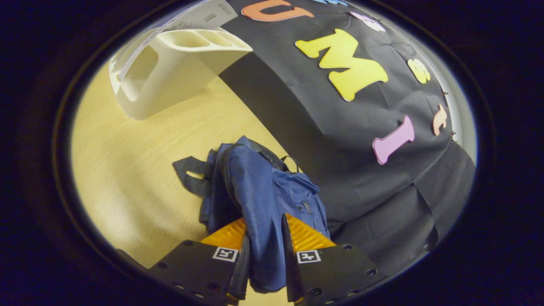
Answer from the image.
Estimate how far from the lens the spot at (361, 134) is. Report lengths in meters. -> 0.496
delta depth the spot at (360, 163) vs the spot at (377, 137)? Report lengths in meters. -> 0.090
how far the spot at (179, 77) from the spot at (361, 134)
Report lengths in meters. -> 0.638
I need to know which of the spot at (203, 143) and the spot at (179, 77) is farther from the camera. -> spot at (203, 143)
How far off is the spot at (305, 124) from whoever took this picture? Report lengths in meters. -> 0.532
What distance separates the spot at (360, 163) from the spot at (203, 143)? Report lengths in meters. -> 0.651
Compute the norm of the vector from the spot at (305, 124) to the spot at (259, 241). Report lengths in meters. -> 0.528
I'd like the distance from the camera to the spot at (259, 241). Report lengths in meters. -> 0.100
